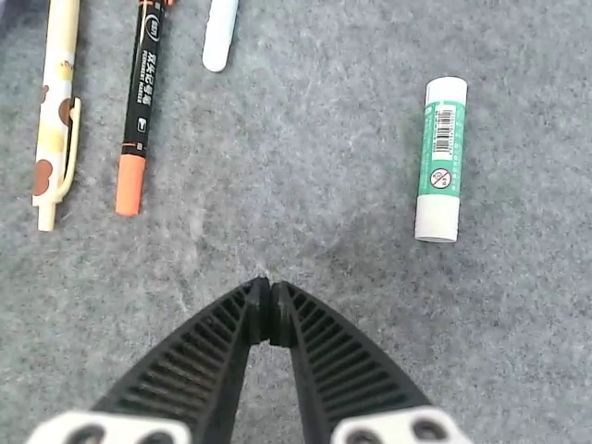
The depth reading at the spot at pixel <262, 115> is 8 inches.
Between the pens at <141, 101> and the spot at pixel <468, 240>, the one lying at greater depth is the spot at pixel <468, 240>.
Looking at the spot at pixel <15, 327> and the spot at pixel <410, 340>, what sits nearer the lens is the spot at pixel <15, 327>.
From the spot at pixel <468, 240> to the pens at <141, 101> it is 7 inches.
